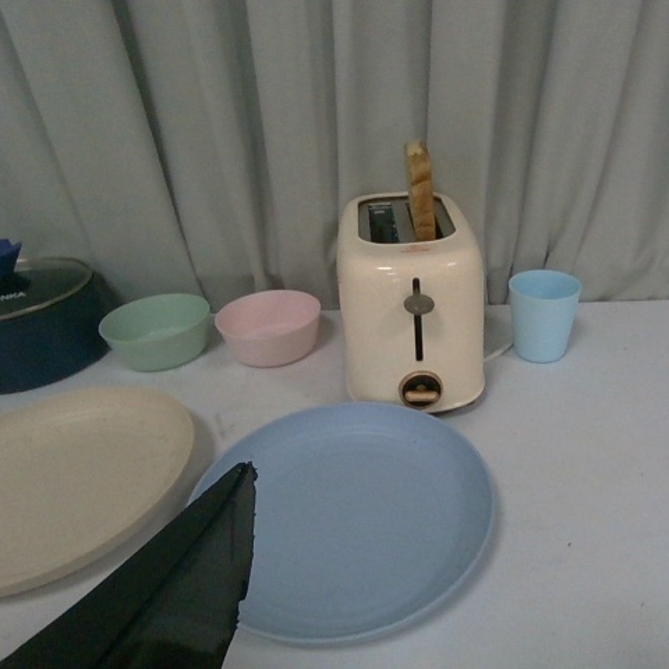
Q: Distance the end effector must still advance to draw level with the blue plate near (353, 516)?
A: about 8.8in
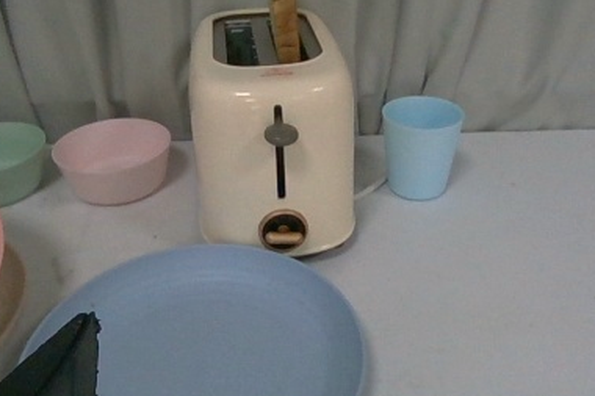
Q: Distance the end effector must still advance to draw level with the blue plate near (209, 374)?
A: about 8.8in
